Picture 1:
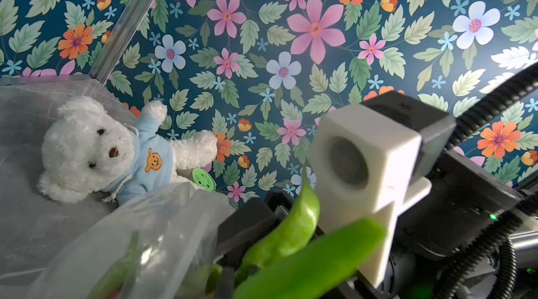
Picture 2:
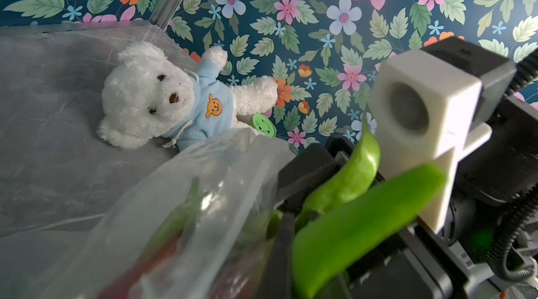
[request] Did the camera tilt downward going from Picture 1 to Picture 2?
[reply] yes
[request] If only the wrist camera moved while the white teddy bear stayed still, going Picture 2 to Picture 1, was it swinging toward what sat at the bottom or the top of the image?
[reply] the top
